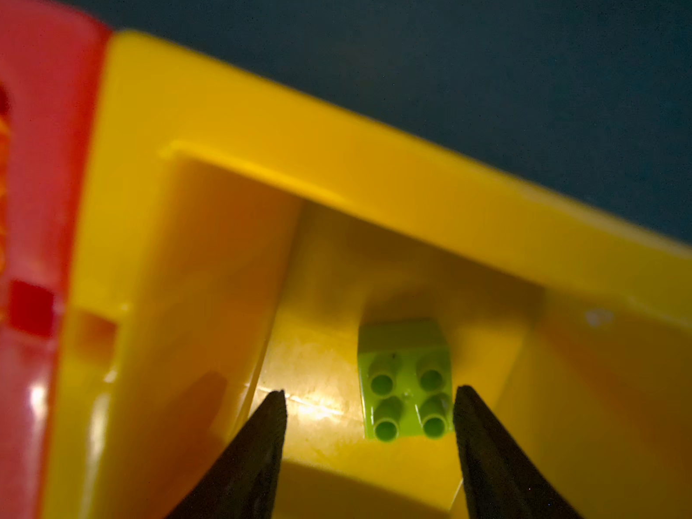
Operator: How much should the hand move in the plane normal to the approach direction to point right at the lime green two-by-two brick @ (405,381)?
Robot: 16 mm to the right, 3 mm up.
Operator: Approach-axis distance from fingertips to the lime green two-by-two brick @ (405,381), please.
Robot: 6 mm.
